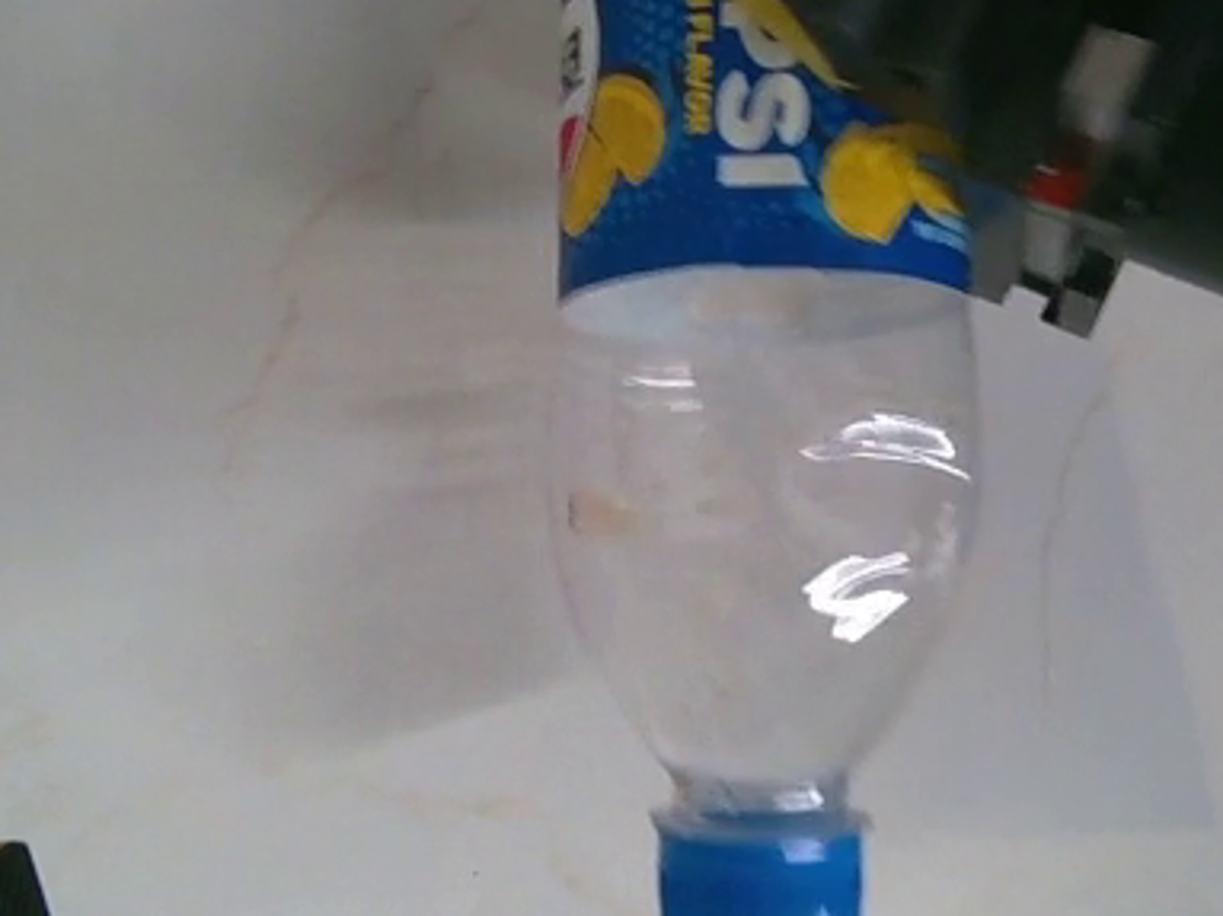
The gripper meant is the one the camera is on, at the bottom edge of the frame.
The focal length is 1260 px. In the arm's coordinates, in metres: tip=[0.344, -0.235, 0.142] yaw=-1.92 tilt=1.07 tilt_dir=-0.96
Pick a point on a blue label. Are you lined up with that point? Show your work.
Blue label: at (713, 148)
Where the gripper would land if it went straight down: (36, 906)
Gap right in the picture ≈ 0.041 m
Gap up in the picture ≈ 0.098 m
Picture right, in the arm's axes = (cos(yaw), sin(yaw)) = (cos(-1.92), sin(-1.92)) = (-0.342, -0.940)
Picture up, in the arm's axes = (-sin(yaw), cos(yaw)) = (0.940, -0.342)
Move = gap right × picture right + gap up × picture up = 0.041 × (-0.342, -0.940) + 0.098 × (0.940, -0.342) = (0.078, -0.072) m
New position = tip + move = (0.344, -0.235) + (0.078, -0.072) = (0.422, -0.307) m
Distance to move = √(0.078² + (-0.072)²) = 0.106 m
Lined up (within 0.02 m)? 0.106 ≥ 0.02, so no
